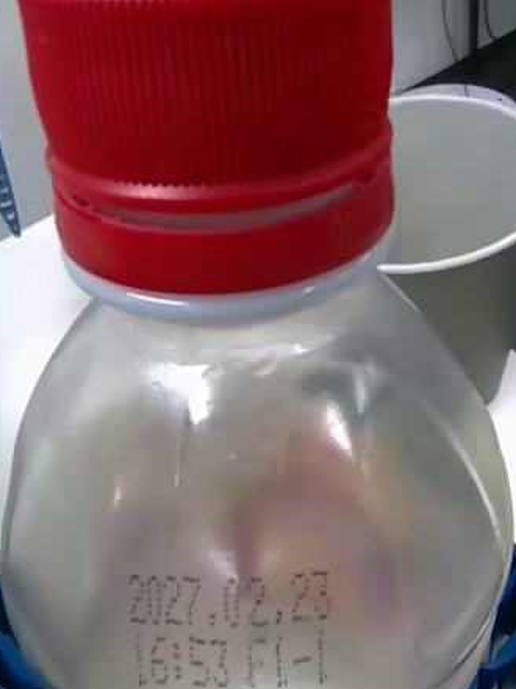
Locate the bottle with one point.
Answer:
(254, 489)

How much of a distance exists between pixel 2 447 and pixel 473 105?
562mm

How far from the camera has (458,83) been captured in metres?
2.259

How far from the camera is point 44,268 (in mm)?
851

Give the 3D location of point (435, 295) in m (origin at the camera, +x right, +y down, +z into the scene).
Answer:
(0.115, -0.032, 0.397)

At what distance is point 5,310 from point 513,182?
633 millimetres

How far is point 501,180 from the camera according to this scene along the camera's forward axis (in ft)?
1.634

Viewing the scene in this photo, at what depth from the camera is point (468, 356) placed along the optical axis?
466 mm

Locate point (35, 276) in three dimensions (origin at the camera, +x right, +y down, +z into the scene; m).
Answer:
(-0.305, -0.094, 0.844)

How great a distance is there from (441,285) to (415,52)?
2.167 m

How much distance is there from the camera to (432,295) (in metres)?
0.397

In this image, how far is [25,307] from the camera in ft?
2.630

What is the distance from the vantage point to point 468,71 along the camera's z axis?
233.5cm

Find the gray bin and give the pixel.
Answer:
(466, 251)

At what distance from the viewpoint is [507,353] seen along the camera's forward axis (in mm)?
512
